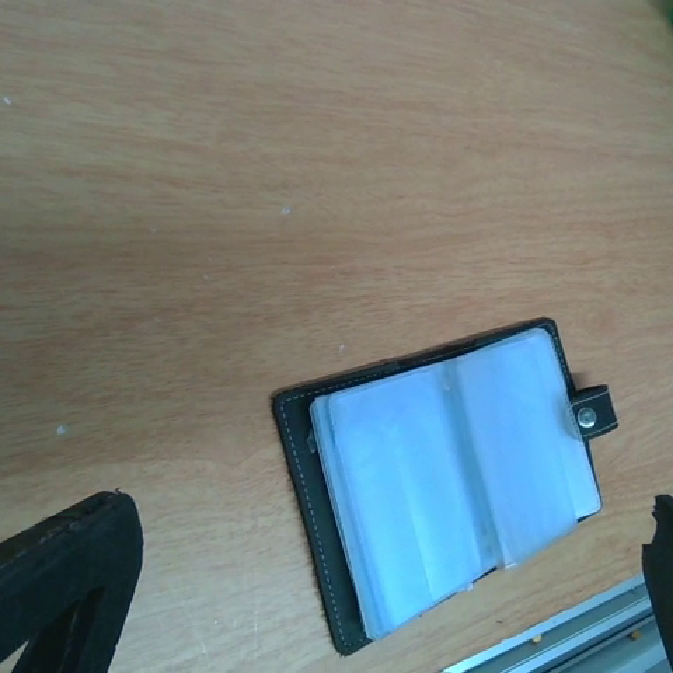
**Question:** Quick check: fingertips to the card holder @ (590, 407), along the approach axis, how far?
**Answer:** 15.7 centimetres

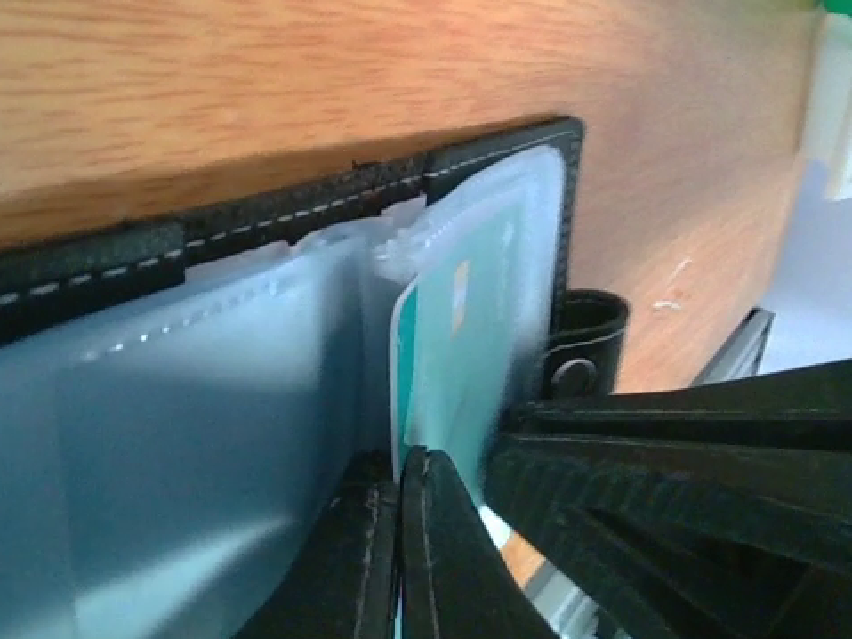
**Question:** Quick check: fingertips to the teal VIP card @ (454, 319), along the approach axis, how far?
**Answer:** 1.9 centimetres

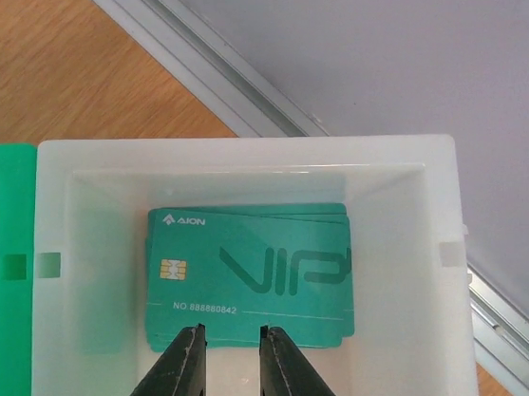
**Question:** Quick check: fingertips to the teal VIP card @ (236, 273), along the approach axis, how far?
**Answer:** 6.4 centimetres

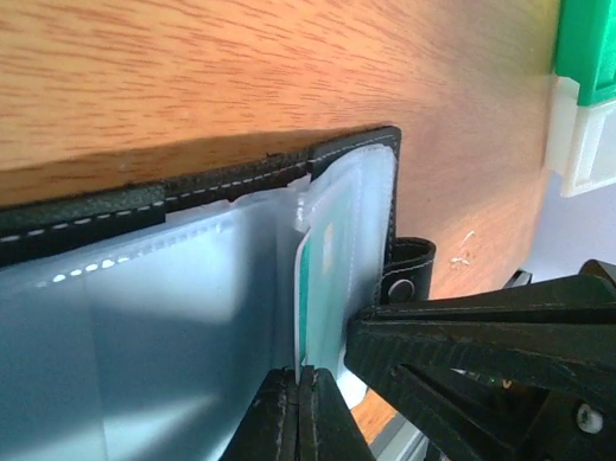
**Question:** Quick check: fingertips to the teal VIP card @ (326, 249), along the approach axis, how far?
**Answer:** 3.2 centimetres

